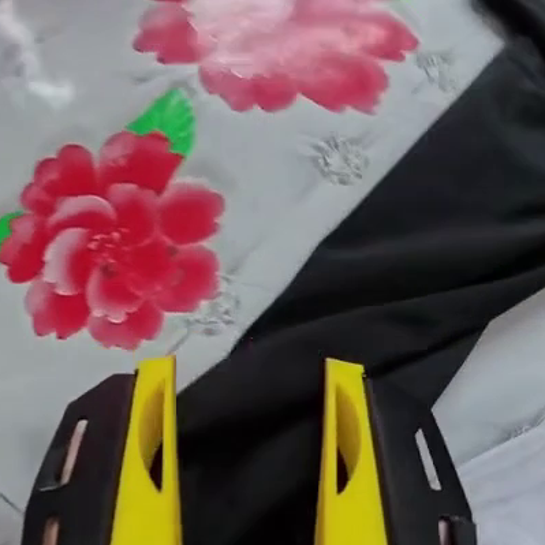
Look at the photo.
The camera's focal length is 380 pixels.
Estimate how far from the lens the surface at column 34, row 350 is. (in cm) Approx. 22.1 cm
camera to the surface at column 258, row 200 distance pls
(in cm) Approx. 26.0 cm
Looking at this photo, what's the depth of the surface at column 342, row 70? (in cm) Approx. 29.0 cm
